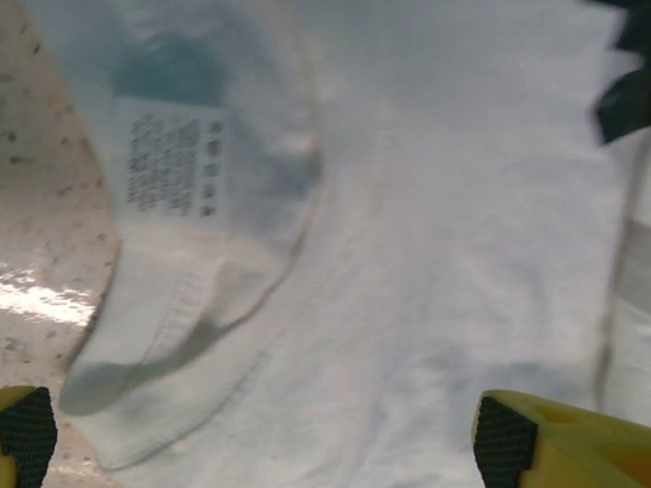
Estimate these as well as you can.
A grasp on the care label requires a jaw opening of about 2.8 cm.
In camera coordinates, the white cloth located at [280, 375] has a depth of 17.9 cm.
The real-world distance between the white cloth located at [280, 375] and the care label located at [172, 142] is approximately 9.5 cm.
